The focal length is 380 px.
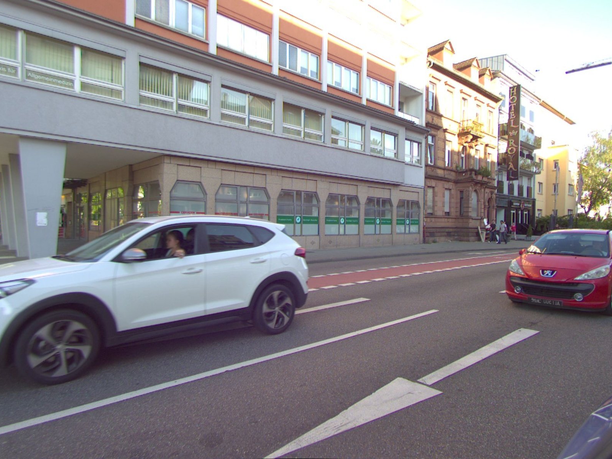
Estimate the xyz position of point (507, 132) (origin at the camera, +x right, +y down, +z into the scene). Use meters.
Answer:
(19.15, -8.93, 36.42)

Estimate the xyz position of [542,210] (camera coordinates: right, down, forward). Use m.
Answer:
(28.23, -2.15, 45.92)

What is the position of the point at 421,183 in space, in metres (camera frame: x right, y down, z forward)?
(8.28, -3.21, 27.38)

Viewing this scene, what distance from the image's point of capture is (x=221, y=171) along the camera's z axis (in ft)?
54.6

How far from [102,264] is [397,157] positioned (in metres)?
22.8

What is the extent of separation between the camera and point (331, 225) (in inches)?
844

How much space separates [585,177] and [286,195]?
153ft

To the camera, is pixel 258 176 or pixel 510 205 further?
pixel 510 205

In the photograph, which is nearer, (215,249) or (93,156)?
(215,249)

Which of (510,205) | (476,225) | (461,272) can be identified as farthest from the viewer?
(510,205)

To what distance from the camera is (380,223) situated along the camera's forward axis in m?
24.5

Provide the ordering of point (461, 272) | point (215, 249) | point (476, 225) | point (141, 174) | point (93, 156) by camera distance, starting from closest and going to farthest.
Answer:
point (215, 249) → point (461, 272) → point (93, 156) → point (141, 174) → point (476, 225)

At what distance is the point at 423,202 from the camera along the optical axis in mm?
27729

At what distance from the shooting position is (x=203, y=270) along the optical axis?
15.4 feet

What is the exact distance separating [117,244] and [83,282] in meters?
1.65

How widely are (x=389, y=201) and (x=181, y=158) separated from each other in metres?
14.9

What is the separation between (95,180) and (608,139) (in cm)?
5414

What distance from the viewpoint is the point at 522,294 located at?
7284mm

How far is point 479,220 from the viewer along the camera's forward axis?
104 ft

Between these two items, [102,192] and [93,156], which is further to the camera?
[102,192]

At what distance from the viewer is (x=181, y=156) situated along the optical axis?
15.3 metres

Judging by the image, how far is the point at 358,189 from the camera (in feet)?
74.7

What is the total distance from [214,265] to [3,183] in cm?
1888
